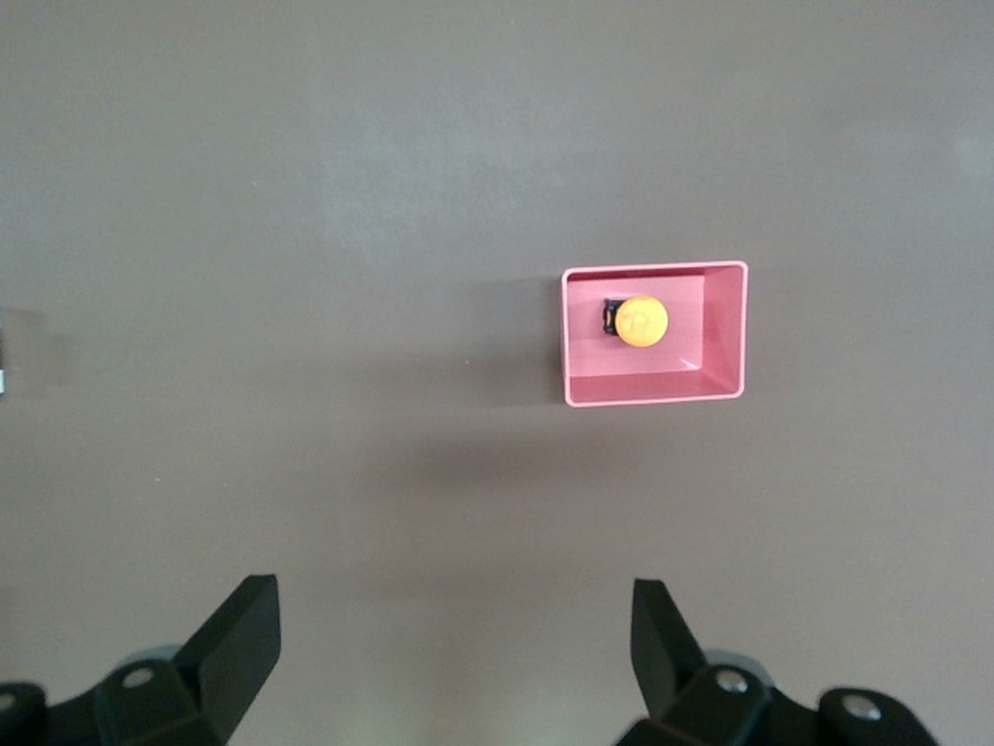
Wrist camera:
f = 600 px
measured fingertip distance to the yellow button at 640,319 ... 32.7 cm.
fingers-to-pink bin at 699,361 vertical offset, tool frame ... 2.8 cm up.
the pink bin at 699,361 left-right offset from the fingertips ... 19.4 cm to the right.
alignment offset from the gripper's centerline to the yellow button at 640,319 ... 11.9 cm to the right; 6.8 cm up.
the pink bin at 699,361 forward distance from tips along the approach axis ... 38.2 cm.
